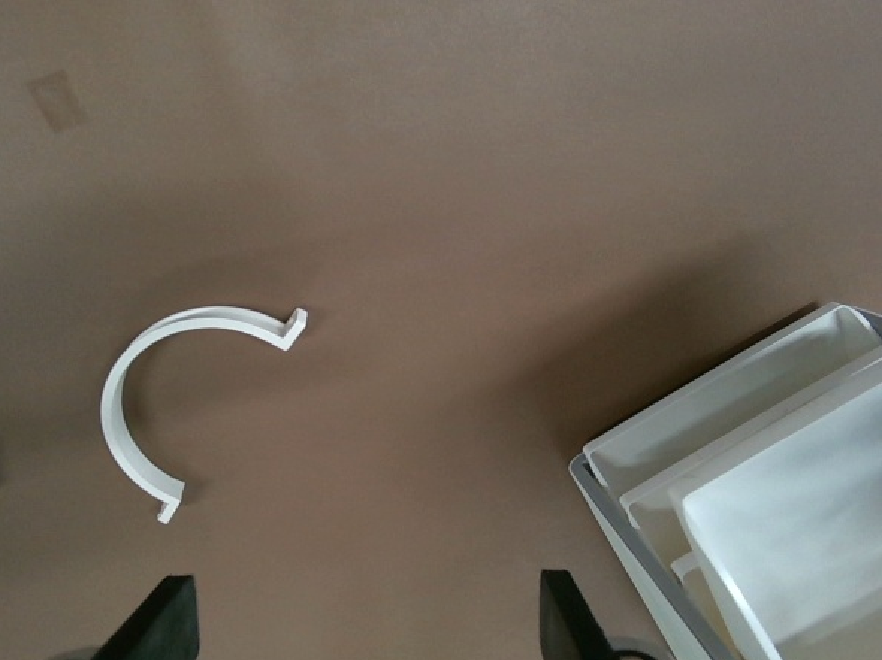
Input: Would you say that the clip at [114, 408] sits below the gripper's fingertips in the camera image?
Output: no
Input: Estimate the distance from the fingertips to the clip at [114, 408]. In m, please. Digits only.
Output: 0.319
